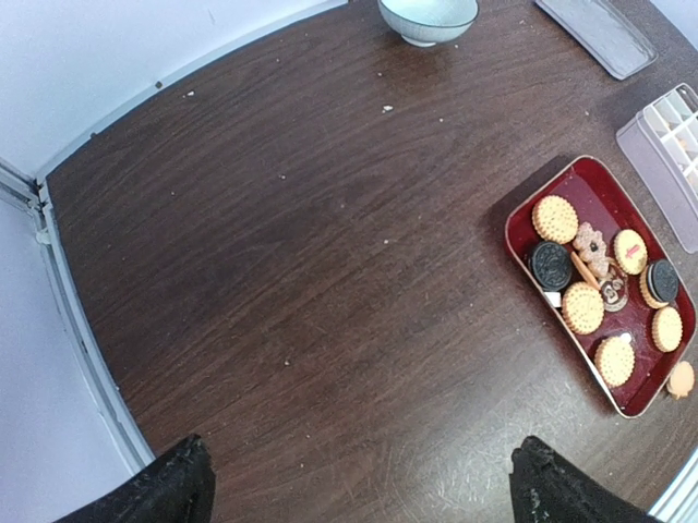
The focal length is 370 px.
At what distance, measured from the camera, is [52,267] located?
313 millimetres

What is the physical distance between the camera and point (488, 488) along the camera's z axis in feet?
0.88

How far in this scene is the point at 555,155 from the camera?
0.34 m

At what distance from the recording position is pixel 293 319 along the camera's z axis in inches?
11.58

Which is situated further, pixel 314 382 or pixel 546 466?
pixel 314 382

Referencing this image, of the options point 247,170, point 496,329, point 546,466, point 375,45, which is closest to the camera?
point 546,466

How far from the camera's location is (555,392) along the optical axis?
0.943 feet

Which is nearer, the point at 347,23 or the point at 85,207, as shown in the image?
the point at 85,207

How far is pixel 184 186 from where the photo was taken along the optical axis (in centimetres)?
31.7

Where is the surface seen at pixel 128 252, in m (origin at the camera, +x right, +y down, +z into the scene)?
(-0.217, -0.019, 0.301)

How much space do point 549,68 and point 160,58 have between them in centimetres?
47.3

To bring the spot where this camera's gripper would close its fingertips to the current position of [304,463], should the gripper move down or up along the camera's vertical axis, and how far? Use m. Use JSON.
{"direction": "down", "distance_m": 0.102}

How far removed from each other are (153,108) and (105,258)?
175 mm

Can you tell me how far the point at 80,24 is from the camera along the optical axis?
0.23m

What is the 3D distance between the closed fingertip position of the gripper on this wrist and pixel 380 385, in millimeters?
196

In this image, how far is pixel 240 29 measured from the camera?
0.37 m

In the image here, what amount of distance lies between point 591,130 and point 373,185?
282 mm

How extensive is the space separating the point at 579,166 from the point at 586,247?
9.2cm

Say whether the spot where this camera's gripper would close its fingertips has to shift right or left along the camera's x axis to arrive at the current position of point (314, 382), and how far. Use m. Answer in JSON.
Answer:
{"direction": "left", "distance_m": 0.036}

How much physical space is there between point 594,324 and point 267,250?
30.3cm

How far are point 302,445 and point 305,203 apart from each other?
0.673ft

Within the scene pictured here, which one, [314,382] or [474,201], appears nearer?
[314,382]

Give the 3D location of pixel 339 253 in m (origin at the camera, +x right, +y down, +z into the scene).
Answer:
(-0.015, -0.016, 0.308)

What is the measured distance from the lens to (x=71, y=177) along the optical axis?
31.7 centimetres

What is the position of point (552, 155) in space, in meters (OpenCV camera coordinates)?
(0.208, -0.125, 0.342)

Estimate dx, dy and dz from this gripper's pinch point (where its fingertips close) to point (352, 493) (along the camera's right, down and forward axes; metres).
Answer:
(-0.005, 0.127, 0.171)

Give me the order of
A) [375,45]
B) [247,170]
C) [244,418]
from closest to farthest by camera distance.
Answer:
1. [244,418]
2. [247,170]
3. [375,45]
